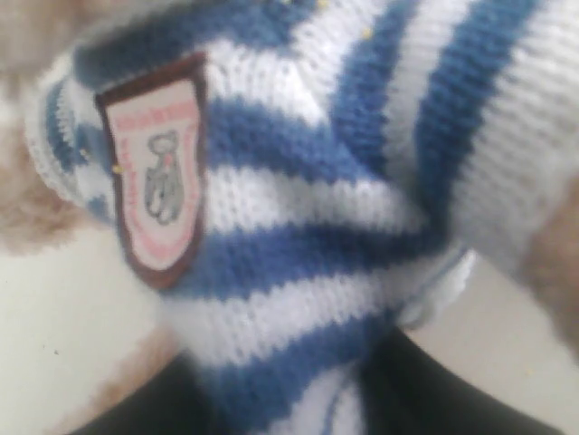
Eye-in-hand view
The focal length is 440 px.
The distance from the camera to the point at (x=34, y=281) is 28 cm.
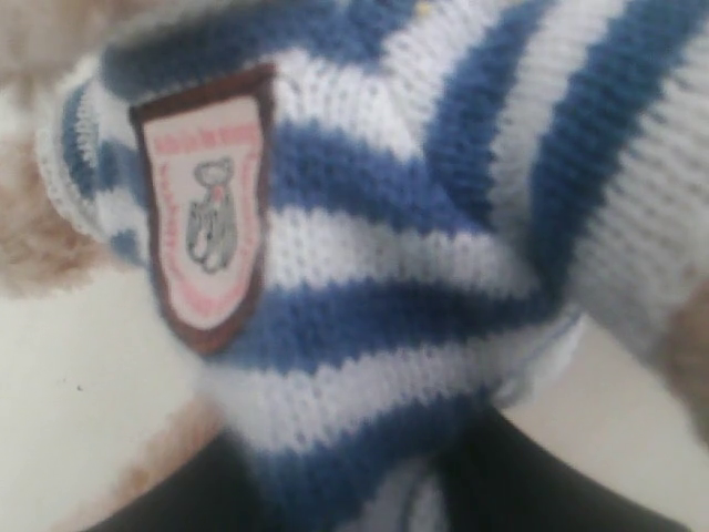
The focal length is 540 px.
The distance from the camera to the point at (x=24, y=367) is 29 cm.
